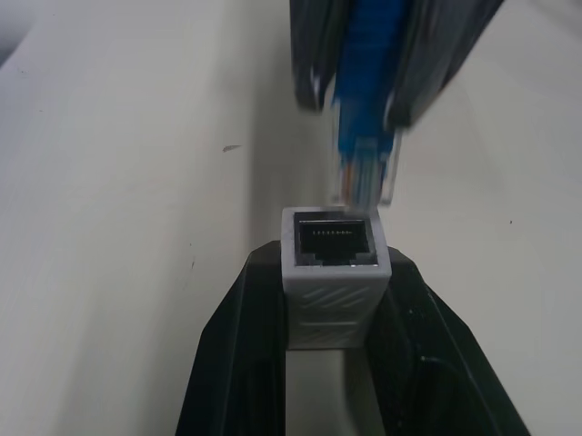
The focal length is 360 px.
<question>Does the surface at column 156, row 324 fall at a range of less than 180 millimetres from the camera? Reply YES or NO.</question>
<answer>YES.</answer>
<question>Determine whether the white coupler at column 335, row 272 is positioned at a distance of less than 44 millimetres from the camera. Reply YES or NO. Write 'absent' for anything that's not in the picture.</question>
<answer>NO.</answer>
<question>Compute the depth of the surface at column 210, row 203 in camera coordinates. (in millimetres)</question>
<answer>It's 120 millimetres away.</answer>
